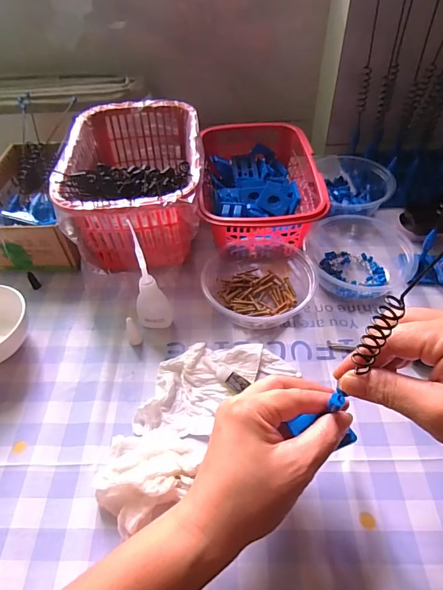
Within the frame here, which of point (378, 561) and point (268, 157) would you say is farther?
point (268, 157)

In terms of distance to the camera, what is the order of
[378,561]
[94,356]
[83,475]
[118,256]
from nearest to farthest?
[378,561], [83,475], [94,356], [118,256]

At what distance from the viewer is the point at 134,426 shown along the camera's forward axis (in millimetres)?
345

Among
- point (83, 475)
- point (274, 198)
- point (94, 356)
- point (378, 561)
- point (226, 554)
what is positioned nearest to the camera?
point (226, 554)

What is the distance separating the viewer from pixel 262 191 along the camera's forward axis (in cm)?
53.5

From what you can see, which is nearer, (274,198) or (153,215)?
(153,215)

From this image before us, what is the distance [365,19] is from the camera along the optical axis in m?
0.485

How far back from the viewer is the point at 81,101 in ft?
1.799

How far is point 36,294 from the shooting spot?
1.483 ft

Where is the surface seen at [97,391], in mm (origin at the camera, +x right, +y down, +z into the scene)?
(-118, 91, 370)

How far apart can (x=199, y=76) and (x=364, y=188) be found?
0.366 meters

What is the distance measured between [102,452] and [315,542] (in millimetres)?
181

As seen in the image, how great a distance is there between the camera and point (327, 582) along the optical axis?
0.268 m

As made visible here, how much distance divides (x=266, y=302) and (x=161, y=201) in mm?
154

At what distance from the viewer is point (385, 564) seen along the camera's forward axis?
0.274m

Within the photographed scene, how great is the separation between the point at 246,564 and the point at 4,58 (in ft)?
2.742

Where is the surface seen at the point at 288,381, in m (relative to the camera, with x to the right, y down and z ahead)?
(0.049, 0.064, 0.290)

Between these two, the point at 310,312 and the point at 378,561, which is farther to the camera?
the point at 310,312

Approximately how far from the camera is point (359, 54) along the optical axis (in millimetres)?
512

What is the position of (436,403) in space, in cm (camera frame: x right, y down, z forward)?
(10.8, 5.4, 19.6)

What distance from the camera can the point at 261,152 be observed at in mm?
571

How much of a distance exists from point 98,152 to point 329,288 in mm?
354

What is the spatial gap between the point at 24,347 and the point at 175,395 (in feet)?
0.562
